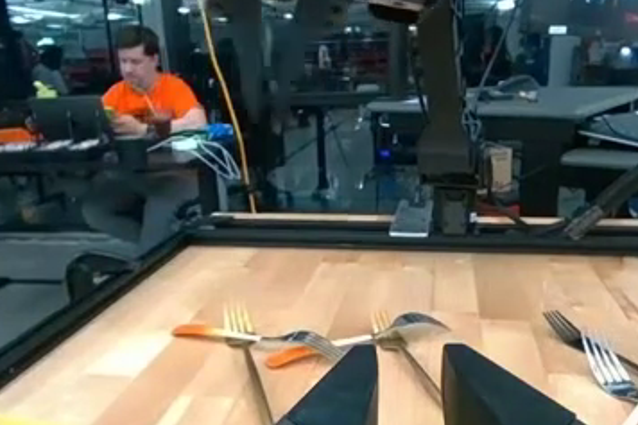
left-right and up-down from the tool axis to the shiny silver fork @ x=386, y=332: 1.8 centimeters to the right, 18.0 centimeters down
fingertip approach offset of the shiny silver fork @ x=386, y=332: 37.7 centimeters
